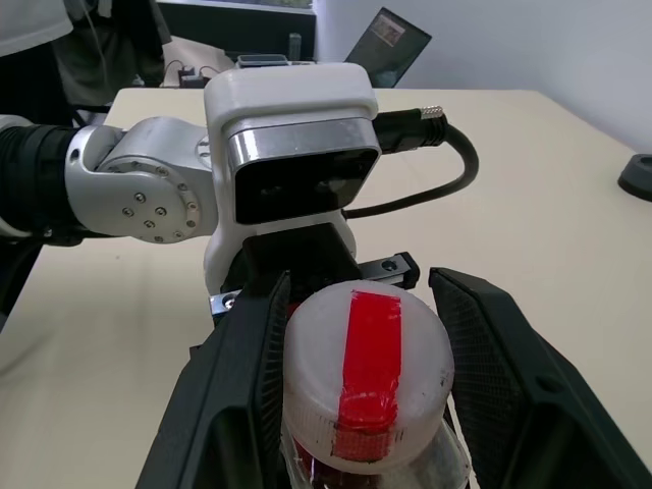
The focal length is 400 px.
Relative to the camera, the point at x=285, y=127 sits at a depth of 10.4 centimetres.
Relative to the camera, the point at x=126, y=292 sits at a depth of 32.5 centimetres.
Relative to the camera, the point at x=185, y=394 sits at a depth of 6.2 centimetres.
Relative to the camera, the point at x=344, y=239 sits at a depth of 16.3 centimetres.
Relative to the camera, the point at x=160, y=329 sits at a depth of 30.1 centimetres.
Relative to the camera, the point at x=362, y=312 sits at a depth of 8.6 centimetres.
